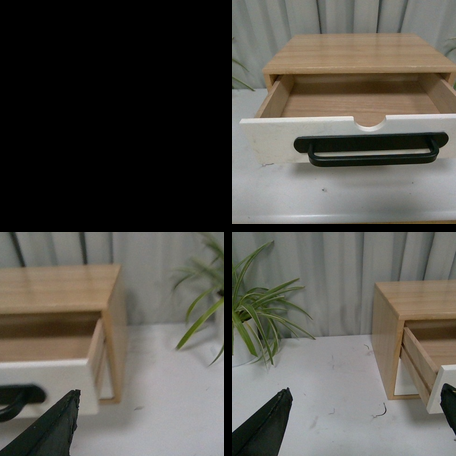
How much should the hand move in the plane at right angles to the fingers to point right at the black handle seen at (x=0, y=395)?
Left 164 mm, down 105 mm
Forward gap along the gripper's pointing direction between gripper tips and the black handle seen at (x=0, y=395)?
106 mm
